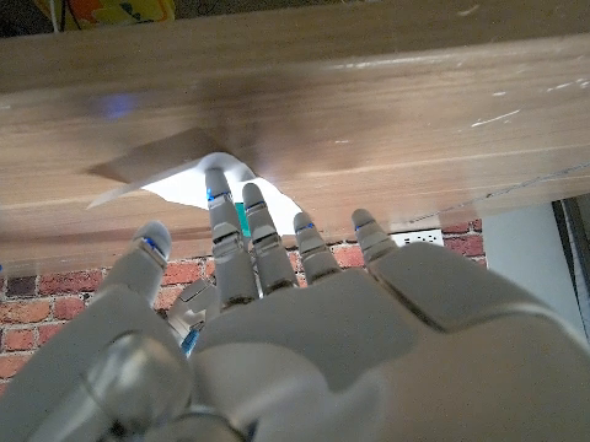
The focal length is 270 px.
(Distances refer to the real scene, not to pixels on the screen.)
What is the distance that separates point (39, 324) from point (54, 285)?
10.6cm

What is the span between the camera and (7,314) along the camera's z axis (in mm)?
649

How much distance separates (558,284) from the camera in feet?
5.035

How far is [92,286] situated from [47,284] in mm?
133

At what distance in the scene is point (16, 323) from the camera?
2.135ft

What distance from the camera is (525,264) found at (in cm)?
149.9

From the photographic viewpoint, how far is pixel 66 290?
27.10 inches

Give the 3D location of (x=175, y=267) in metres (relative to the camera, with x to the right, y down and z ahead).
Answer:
(-0.353, 0.125, 0.752)

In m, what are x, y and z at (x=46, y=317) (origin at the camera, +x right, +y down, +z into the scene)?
(-0.709, 0.254, 0.668)

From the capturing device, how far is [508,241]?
1486mm

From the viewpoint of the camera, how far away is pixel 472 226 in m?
0.931

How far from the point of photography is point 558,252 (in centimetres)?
155.7

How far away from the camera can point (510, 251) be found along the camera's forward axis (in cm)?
148.4

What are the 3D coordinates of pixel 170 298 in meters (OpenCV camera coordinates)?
(-0.361, 0.207, 0.736)
